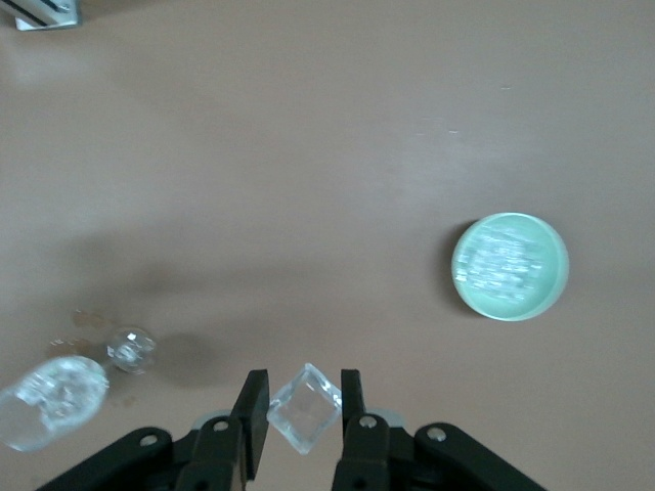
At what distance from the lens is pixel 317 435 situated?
7.18 inches

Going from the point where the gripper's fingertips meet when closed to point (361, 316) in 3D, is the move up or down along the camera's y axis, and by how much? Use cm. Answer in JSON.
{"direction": "down", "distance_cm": 3.7}

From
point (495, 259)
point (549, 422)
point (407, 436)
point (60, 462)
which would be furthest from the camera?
point (60, 462)

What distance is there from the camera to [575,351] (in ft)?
1.779

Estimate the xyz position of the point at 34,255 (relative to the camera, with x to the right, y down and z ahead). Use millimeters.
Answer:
(-426, 12, 565)

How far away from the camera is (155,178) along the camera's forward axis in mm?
549

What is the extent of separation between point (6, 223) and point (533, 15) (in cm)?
77.7

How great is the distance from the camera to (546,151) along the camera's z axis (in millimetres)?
522

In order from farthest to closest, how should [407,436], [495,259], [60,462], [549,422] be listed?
[60,462], [549,422], [495,259], [407,436]

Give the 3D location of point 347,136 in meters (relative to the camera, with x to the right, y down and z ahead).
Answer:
(0.024, -0.149, 0.532)

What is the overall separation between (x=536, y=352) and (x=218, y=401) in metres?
0.455

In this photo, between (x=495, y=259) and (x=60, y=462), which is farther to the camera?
(x=60, y=462)

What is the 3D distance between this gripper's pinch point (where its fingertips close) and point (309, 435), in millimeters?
32

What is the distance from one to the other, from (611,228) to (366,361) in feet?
1.235

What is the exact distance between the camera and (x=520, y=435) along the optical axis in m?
0.555

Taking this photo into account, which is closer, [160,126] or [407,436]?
[407,436]

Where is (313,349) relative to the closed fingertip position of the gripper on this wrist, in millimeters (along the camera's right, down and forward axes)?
(-12, 84, 395)

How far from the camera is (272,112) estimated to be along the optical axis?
0.534 meters

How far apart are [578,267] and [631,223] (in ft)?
0.295

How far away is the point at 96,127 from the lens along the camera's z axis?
0.546 m

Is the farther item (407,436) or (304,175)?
(304,175)

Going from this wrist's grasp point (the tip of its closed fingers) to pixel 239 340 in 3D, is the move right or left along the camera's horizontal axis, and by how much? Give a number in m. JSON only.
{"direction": "left", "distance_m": 0.117}

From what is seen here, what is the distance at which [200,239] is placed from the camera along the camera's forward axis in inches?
21.77

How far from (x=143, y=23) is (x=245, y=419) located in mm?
589

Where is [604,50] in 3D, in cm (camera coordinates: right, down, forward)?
(35.6, -25.5, 50.8)

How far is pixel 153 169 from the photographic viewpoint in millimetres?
548

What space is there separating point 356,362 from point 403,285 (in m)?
0.127
